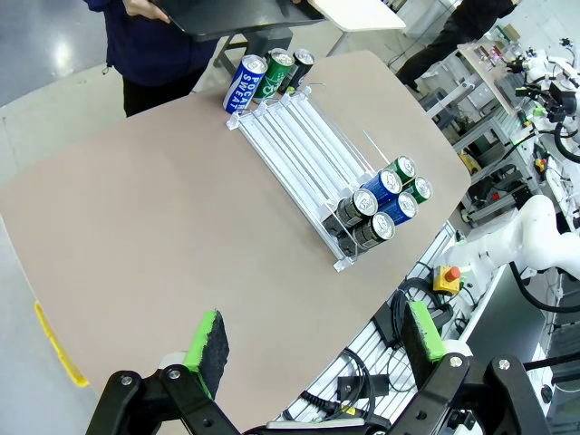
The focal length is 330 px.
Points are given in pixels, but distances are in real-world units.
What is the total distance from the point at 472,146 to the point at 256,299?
283.8cm

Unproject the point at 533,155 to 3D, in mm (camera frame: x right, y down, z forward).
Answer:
(1966, -535, 2096)

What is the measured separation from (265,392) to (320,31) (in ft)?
9.540

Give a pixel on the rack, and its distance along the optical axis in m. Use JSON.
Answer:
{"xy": [299, 145], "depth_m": 0.709}

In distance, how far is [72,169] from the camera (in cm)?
48.1

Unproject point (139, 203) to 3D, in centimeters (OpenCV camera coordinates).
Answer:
(-25.6, -3.1, 51.8)

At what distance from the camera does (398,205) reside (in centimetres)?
58.3

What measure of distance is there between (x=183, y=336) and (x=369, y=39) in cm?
330.4

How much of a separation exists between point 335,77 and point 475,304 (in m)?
0.873

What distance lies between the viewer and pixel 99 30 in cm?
162.8

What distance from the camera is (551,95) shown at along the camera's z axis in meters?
0.595

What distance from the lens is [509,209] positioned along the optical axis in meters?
2.217

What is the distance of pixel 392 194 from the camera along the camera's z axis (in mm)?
585

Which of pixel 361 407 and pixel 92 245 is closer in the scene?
pixel 92 245

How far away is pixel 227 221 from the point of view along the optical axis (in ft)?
1.899

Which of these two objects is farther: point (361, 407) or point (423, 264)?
point (423, 264)

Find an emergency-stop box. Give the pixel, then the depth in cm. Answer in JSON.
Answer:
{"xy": [448, 276], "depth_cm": 88.0}

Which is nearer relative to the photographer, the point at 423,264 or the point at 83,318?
the point at 83,318

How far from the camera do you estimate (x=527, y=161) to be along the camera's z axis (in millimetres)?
1972
